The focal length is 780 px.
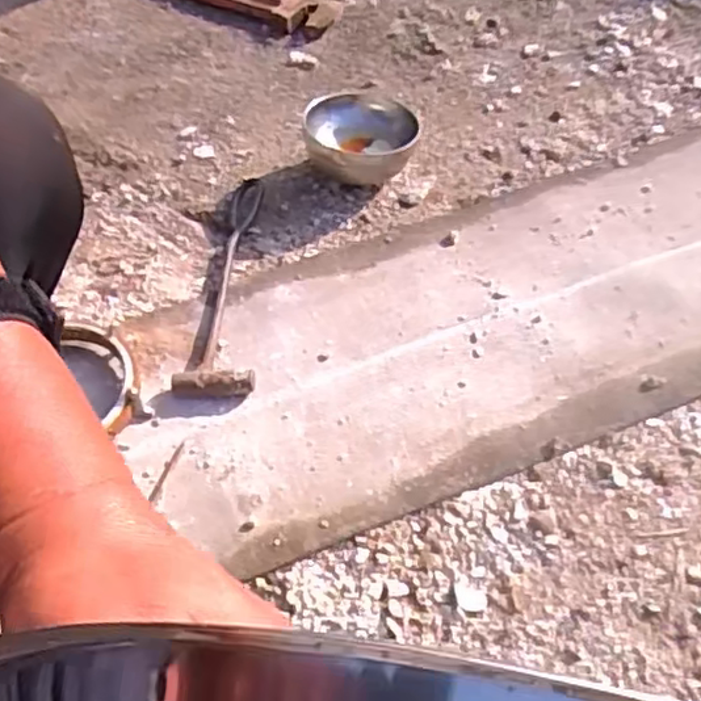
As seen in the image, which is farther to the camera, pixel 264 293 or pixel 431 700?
pixel 264 293

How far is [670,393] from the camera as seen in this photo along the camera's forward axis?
68.5cm

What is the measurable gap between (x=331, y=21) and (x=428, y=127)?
280mm

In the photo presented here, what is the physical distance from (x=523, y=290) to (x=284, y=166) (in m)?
0.339

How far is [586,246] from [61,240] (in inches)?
22.55

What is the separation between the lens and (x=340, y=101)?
3.011ft

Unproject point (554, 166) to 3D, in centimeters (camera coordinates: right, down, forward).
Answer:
(22.4, -20.5, 87.9)

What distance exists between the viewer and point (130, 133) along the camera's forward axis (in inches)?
39.12

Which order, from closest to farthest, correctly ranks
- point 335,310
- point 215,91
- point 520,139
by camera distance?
point 335,310
point 520,139
point 215,91

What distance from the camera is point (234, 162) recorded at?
943mm

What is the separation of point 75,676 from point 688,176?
2.700 ft

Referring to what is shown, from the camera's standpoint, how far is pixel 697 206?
2.682 ft

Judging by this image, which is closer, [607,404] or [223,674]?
[223,674]

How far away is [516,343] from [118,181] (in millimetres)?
516

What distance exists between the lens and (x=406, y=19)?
42.95 inches

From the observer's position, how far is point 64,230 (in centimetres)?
37.9

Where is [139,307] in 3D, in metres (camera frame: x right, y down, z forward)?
(-0.222, -0.045, 0.799)

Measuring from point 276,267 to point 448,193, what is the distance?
0.691 ft

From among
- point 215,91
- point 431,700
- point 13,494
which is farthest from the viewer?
point 215,91

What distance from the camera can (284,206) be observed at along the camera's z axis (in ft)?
2.888

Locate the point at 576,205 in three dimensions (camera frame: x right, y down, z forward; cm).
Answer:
(23.3, -15.2, 82.9)

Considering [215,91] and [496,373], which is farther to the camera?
[215,91]

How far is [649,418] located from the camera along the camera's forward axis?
0.675 m
